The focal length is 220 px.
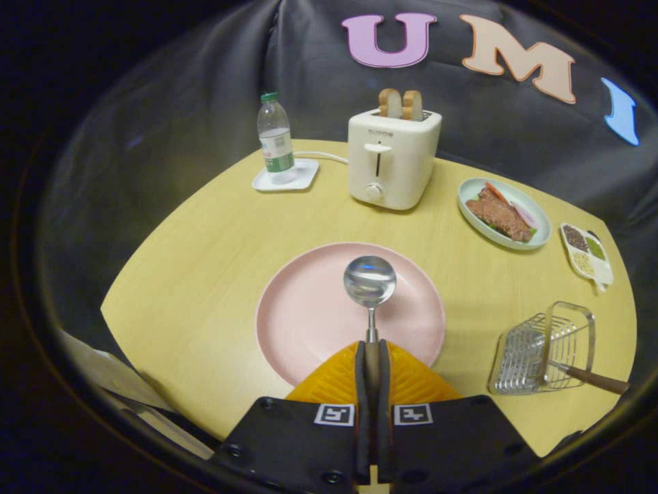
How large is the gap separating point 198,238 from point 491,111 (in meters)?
0.81

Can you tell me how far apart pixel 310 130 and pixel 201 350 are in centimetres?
83.7

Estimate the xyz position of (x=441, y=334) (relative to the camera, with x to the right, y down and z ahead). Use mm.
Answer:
(111, 104, 192)

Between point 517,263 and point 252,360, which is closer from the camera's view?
point 252,360

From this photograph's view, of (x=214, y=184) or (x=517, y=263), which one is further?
(x=214, y=184)

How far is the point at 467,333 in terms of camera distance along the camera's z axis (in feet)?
0.70

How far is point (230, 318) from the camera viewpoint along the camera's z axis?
272 millimetres

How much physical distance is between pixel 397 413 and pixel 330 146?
2.303ft

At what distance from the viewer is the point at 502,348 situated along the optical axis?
173 mm

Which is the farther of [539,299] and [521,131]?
[521,131]

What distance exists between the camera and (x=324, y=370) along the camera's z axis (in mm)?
103

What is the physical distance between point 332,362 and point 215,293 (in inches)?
10.07

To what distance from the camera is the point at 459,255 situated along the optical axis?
0.30 m

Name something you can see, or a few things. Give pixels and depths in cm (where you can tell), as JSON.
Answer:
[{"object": "pink plate", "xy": [302, 308], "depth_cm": 26.2}, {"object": "fork", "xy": [594, 378]}, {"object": "white toaster", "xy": [391, 160], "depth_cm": 29.8}, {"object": "wire cutlery holder", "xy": [543, 349]}, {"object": "spoon", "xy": [370, 282], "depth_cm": 17.3}, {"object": "small divided dish", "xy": [587, 255]}]

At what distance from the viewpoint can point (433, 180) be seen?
0.44m

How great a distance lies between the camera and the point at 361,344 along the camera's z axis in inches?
5.14

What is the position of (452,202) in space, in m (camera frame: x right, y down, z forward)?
(0.237, -0.104, 0.386)

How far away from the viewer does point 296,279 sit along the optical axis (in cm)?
28.5
